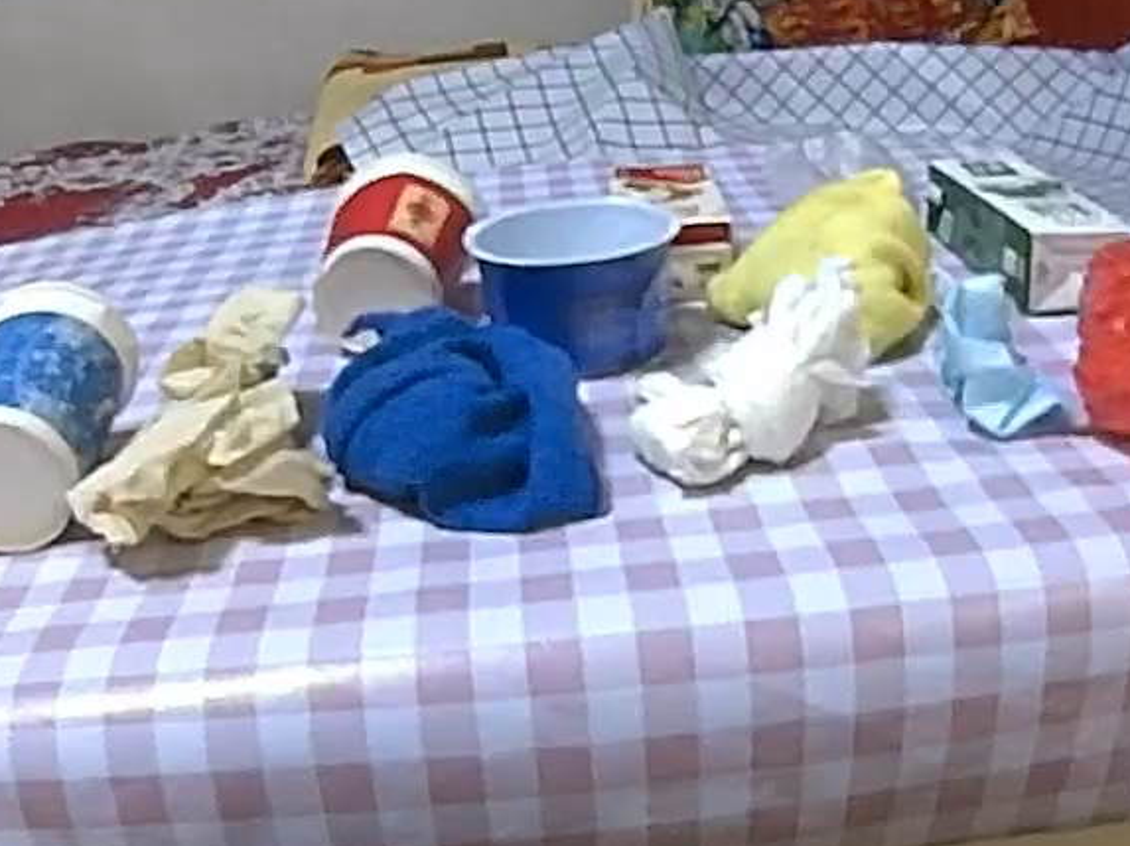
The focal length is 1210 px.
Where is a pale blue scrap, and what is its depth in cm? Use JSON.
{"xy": [994, 361], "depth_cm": 38.8}
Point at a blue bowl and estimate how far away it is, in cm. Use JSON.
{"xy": [576, 282], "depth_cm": 42.6}
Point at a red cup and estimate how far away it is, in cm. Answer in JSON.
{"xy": [399, 233], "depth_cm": 46.8}
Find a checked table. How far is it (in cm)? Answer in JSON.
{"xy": [369, 687], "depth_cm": 30.6}
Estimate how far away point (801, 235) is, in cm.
46.0
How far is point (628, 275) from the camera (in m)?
0.433
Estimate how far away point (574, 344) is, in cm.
44.1
